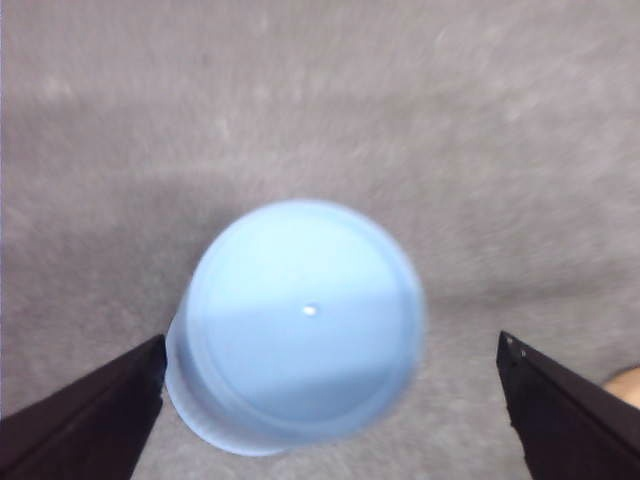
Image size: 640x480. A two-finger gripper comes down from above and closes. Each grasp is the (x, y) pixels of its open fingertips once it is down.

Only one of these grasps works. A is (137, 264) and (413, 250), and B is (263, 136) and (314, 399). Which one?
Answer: A

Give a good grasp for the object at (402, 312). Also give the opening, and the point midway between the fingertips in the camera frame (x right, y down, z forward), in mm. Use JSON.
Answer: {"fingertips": [[199, 234], [389, 430]], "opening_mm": 81, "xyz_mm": [-12, 27, 135]}

